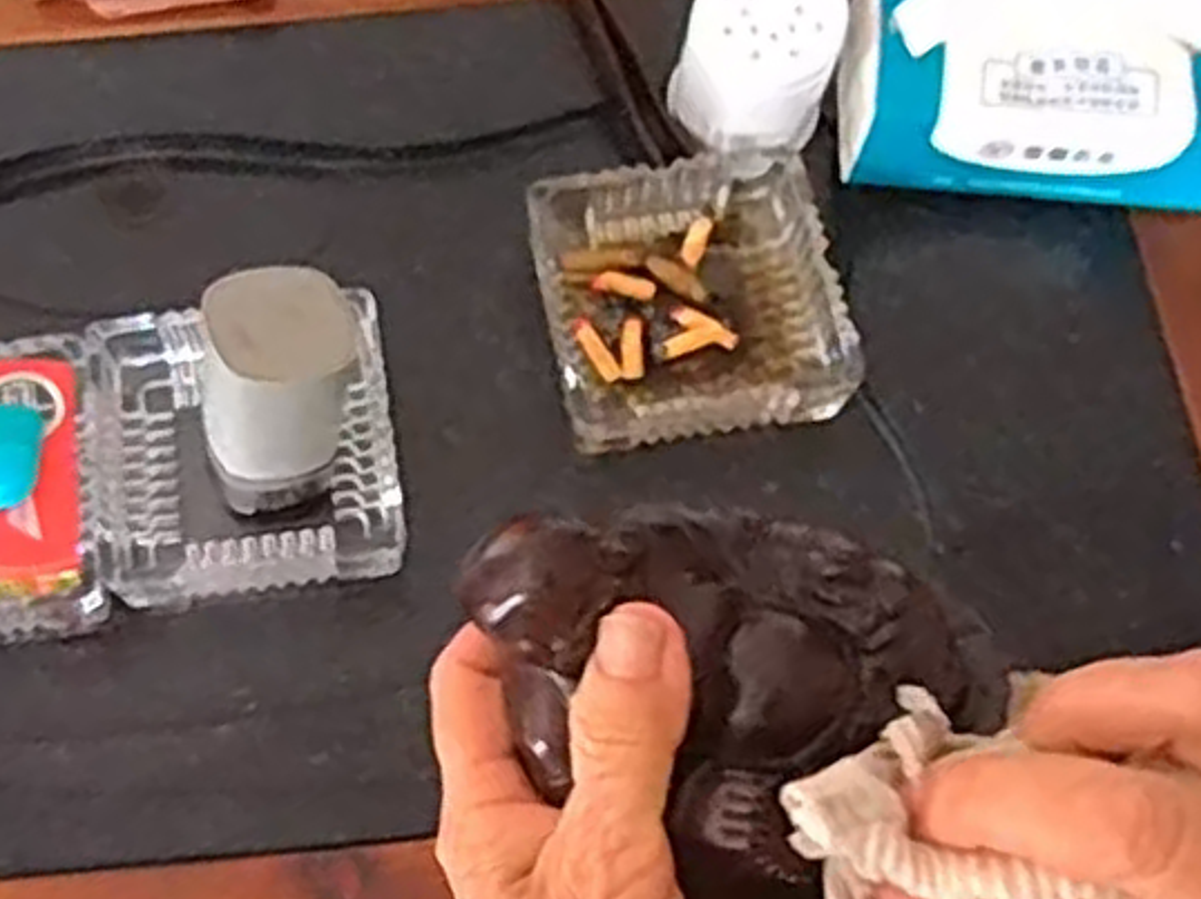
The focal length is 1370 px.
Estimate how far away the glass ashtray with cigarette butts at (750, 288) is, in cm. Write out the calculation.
Edges: (546, 329), (842, 285)
Real span ≈ 12.7 cm
Span in pixels = sqrt((842 - 546)^2 + (329 - 285)^2) = 299 px
Distance from the camera = focal length * real span / span in pixels = 1370 * 12.7 / 299 = 58.2 cm
